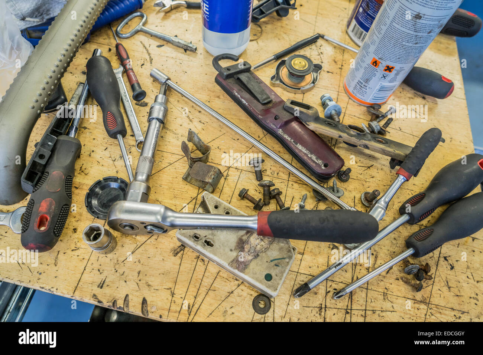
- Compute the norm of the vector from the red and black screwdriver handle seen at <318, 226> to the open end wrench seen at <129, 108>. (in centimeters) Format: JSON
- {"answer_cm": 26.2}
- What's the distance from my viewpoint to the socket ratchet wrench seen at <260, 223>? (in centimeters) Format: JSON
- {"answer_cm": 29.4}
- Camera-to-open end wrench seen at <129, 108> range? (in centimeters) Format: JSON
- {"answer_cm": 40.1}
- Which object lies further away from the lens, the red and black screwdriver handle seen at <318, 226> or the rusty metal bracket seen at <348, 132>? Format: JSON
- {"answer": "rusty metal bracket"}
